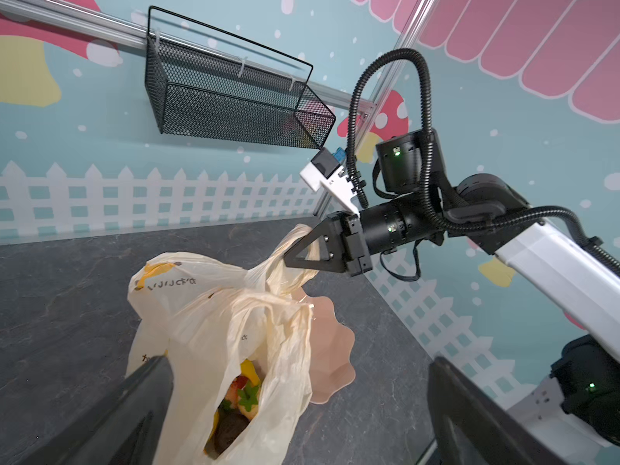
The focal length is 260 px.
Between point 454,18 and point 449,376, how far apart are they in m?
0.89

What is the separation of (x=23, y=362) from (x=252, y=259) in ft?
1.54

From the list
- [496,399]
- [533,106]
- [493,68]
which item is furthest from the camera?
[496,399]

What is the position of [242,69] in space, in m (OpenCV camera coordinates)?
(-0.147, -0.330, 0.545)

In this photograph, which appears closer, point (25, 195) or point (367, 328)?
point (25, 195)

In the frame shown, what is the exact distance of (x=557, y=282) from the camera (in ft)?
0.95

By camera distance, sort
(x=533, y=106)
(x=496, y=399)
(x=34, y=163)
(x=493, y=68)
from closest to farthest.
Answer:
(x=34, y=163) < (x=533, y=106) < (x=493, y=68) < (x=496, y=399)

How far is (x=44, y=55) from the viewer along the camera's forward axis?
1.290 ft

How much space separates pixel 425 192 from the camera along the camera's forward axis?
299 mm

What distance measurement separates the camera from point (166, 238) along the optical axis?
669 millimetres

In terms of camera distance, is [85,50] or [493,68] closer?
[85,50]

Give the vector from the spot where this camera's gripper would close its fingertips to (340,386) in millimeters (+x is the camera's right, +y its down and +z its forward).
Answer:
(66, 238, 437)

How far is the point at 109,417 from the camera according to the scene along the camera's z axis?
65 mm

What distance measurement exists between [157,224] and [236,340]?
0.63 metres

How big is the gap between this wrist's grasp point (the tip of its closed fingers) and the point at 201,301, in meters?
0.18

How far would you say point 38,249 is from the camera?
512 mm

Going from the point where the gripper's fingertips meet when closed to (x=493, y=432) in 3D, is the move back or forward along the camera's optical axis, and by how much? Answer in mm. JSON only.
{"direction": "back", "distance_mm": 27}

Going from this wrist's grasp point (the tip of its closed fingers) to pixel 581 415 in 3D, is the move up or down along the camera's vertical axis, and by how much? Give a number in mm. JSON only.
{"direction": "down", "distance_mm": 152}

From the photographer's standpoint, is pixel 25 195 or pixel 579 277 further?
pixel 25 195

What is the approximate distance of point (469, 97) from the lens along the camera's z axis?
676mm

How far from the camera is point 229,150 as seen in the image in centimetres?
70.0

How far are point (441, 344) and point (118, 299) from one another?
2.779 feet

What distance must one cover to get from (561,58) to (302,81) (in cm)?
54.5

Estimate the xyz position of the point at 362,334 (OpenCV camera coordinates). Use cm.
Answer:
(14.1, 26.0, 73.1)

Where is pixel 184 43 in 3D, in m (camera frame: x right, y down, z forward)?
(-0.235, -0.329, 0.462)

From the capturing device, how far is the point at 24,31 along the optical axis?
0.37 metres
